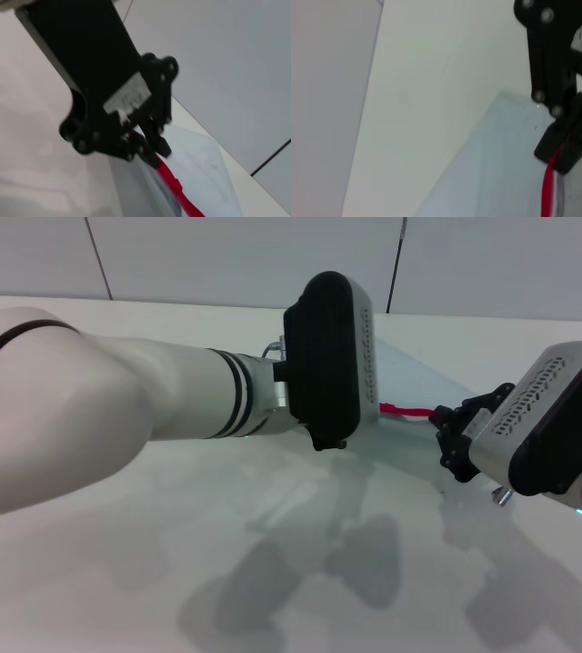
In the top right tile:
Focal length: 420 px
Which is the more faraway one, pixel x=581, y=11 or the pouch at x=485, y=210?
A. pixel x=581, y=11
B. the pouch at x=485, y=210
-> B
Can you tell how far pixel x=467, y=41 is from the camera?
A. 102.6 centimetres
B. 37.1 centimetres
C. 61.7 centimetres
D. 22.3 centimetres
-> B
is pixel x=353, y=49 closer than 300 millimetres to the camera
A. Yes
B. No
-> B
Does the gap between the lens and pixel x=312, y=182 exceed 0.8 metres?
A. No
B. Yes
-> A
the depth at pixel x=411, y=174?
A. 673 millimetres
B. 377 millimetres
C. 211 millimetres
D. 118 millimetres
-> B
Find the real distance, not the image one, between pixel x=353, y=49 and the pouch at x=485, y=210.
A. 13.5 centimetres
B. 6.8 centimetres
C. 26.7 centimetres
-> C
